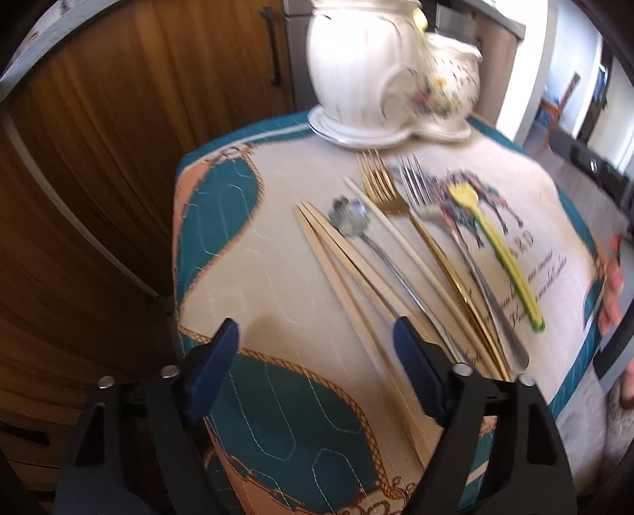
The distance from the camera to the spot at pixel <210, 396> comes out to 7.4 centimetres.
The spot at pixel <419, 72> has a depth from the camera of 13.5 centimetres.
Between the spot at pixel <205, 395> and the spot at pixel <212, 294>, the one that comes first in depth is the spot at pixel <205, 395>.
